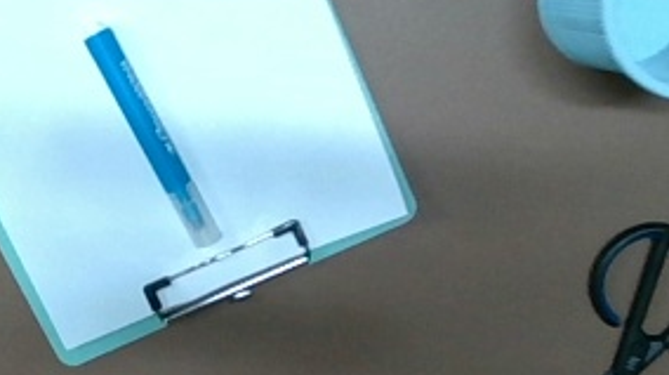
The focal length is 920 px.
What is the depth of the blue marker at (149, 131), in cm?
49.5
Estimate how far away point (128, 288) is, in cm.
51.6
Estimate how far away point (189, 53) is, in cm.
48.4
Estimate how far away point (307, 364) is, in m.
0.53
